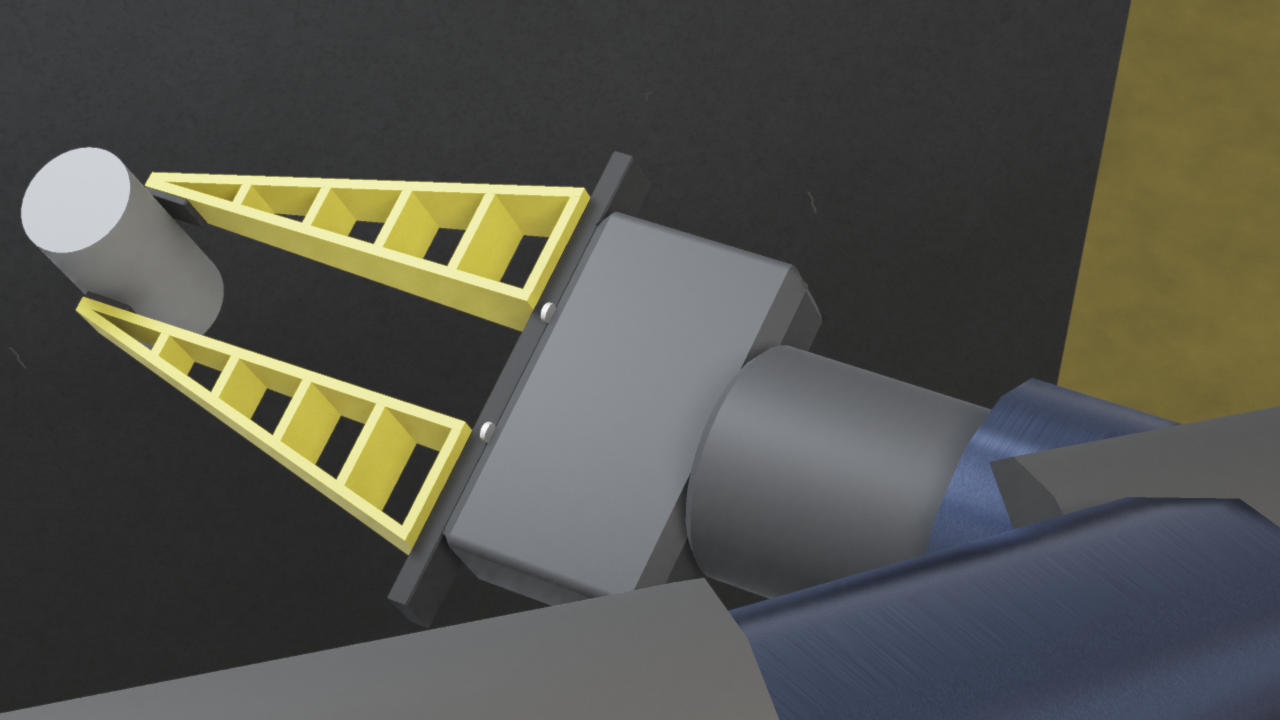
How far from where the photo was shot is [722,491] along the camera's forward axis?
0.72 metres

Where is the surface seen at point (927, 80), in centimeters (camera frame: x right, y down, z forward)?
(11.8, -11.5, 129.1)

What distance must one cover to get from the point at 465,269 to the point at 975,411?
145 millimetres

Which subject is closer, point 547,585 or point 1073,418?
point 1073,418

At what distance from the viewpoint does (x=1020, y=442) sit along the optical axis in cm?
69.3

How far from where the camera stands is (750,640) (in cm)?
53.5

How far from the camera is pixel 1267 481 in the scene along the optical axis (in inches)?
25.95

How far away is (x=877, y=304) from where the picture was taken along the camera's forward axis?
137.9cm

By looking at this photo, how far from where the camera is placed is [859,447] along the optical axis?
0.71 meters

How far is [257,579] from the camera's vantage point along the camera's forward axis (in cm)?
137.8

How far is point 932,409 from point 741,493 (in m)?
0.05

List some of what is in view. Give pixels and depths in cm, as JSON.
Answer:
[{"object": "cylinder", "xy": [120, 240], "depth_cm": 80.8}]

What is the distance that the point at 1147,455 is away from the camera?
0.67 metres

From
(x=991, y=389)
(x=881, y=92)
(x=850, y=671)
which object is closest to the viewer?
(x=850, y=671)

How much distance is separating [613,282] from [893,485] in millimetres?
102

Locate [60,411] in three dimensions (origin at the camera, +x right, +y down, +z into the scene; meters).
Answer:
(-0.233, 0.021, 1.267)

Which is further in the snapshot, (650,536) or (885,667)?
(650,536)

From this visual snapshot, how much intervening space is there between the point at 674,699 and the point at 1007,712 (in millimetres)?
109
